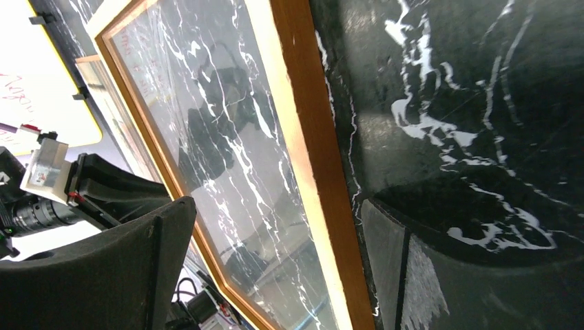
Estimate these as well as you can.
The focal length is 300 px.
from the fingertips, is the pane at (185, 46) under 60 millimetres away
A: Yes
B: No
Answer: B
